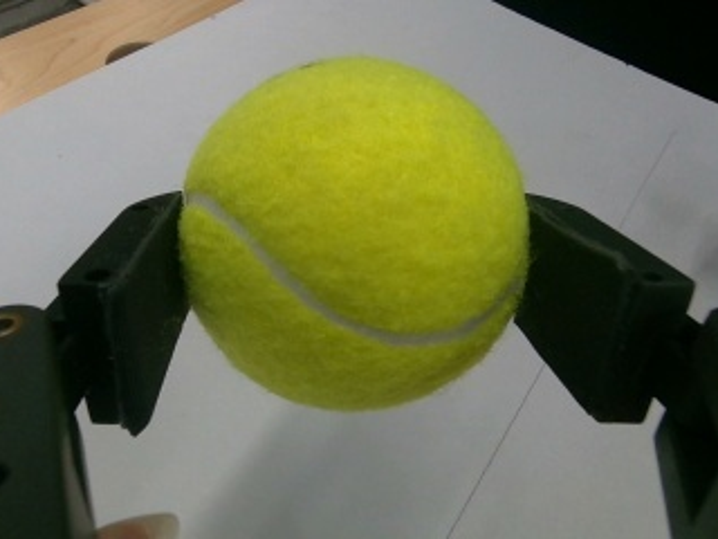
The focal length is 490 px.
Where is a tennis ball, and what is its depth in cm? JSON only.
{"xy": [353, 216], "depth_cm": 7.8}
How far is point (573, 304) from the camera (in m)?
0.09
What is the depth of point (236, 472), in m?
0.17
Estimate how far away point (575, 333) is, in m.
0.09
